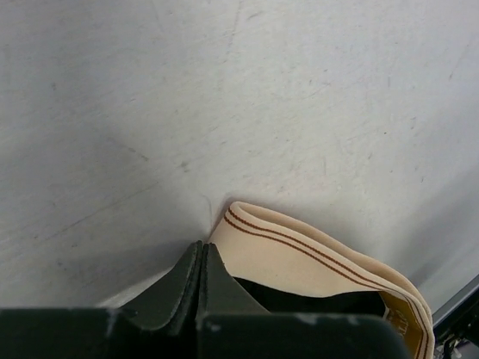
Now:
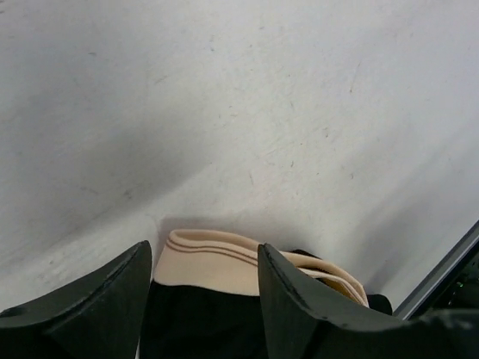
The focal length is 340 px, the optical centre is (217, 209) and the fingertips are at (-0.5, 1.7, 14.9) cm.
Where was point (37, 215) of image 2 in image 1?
[64, 179]
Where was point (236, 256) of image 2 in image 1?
[303, 250]
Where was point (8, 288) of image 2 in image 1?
[13, 272]
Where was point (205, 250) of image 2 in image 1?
[269, 235]
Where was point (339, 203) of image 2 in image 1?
[403, 210]
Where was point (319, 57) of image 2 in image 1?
[433, 25]
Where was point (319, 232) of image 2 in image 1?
[375, 238]
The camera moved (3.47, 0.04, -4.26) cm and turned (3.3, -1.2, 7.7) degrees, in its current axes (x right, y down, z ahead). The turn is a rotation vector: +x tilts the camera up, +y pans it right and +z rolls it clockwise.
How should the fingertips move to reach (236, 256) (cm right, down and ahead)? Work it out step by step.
Match in image 1: (303, 250)
Lens distortion: small
Corrected for the turn = (303, 250) rotated by (-3.3, 1.2, -7.7) degrees = (317, 258)
Disparity in x = 317 − 236 = 81 px
Pixels from centre = 317 − 217 = 100 px
Depth = (focal length × move right − pixels from centre × move ahead) / disparity = (340 × 3.47 − 100 × (-4.26)) / 81 = (1179.8 − (-426)) / 81 = 1605.8 / 81 = 19.8 cm
Right of the camera = (x − centre x) × depth / focal length = (236 − 217) × 19.8 / 340 = 1.1 cm
Down from the camera = (y − centre y) × depth / focal length = (256 − 209) × 19.8 / 340 = 2.7 cm
Offset = (right, down, depth) − fingertips = (1.1, 2.7, 19.8) − (-0.5, 1.7, 14.9) = (1.6, 1.0, 4.9) cm
Between the fingers? no
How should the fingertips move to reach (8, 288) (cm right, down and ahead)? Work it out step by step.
Match in image 1: (13, 272)
Lens distortion: small
Corrected for the turn = (13, 272) rotated by (-3.3, 1.2, -7.7) degrees = (31, 318)
Disparity in y = 318 − 288 = 30 px
Pixels from centre = 318 − 209 = 109 px
Depth = (focal length × move down − pixels from centre × move ahead) / disparity = (340 × 0.04 − 109 × (-4.26)) / 30 = (13.6 − (-464.34)) / 30 = 477.94 / 30 = 15.9 cm
Right of the camera ≈ -9.9 cm
Down from the camera ≈ 3.8 cm
Offset = (right, down, depth) − fingertips = (-9.9, 3.8, 15.9) − (-0.5, 1.7, 14.9) = (-9.4, 2.1, 1.0) cm
Between the fingers? no
